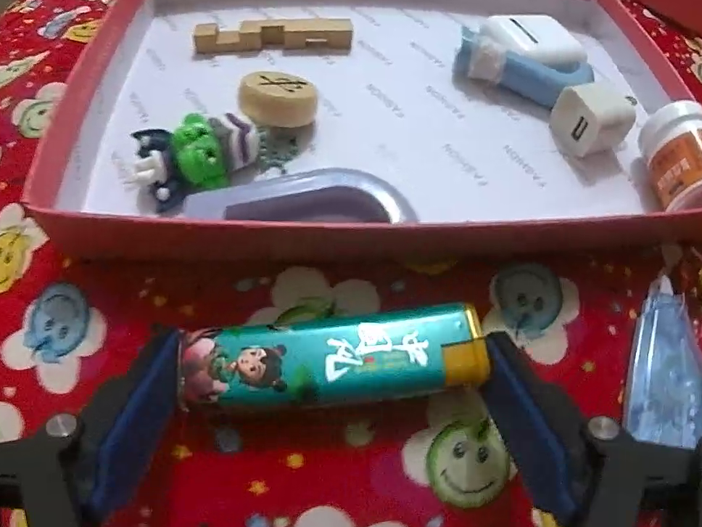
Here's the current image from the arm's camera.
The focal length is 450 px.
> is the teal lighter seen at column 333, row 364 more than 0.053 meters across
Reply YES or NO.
NO
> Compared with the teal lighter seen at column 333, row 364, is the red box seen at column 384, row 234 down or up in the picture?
up
